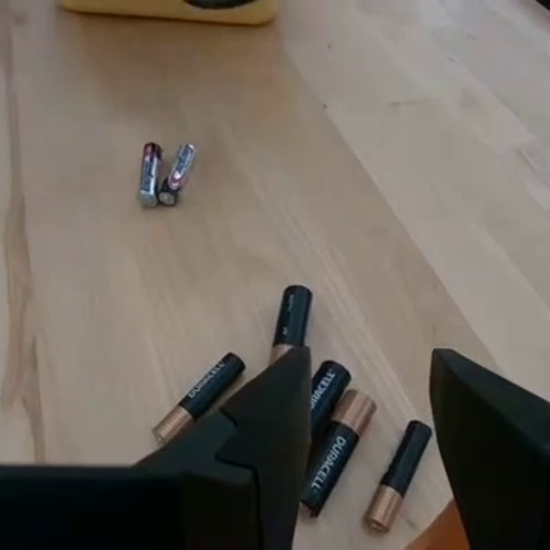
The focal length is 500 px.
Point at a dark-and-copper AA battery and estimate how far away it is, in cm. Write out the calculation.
Pixel: (356, 407)
Endpoints: (303, 512), (362, 395)
Size in pixels = √((362 - 303)² + (512 - 395)²) = 131 px
Actual size ≈ 4.8 cm
Depth = focal length × actual size / size in pixels = 500 × 4.8 / 131 = 18.3 cm
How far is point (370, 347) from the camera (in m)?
0.223
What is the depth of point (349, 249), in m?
0.258
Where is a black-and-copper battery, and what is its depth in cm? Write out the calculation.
Pixel: (223, 373)
Endpoints: (157, 441), (239, 359)
Size in pixels = √((239 - 157)² + (441 - 359)²) = 116 px
Actual size ≈ 4.3 cm
Depth = focal length × actual size / size in pixels = 500 × 4.3 / 116 = 18.5 cm
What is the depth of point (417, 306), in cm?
24.0
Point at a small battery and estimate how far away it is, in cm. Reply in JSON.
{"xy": [176, 181], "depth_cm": 26.3}
